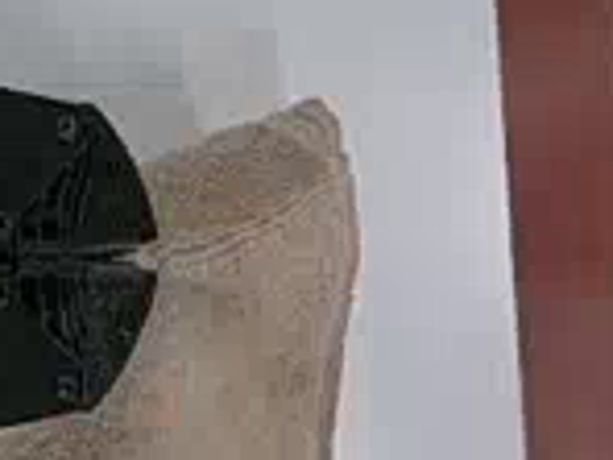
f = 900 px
Quick one: depth of the spot at pixel <407, 196>?
Answer: 0.38 meters
Which is closer to the camera if you compare the spot at pixel <602, 263> and the spot at pixel <258, 76>?
Answer: the spot at pixel <258, 76>
The spot at pixel <465, 105> vs the spot at pixel <586, 283>, which is nearer the lens?
Answer: the spot at pixel <465, 105>
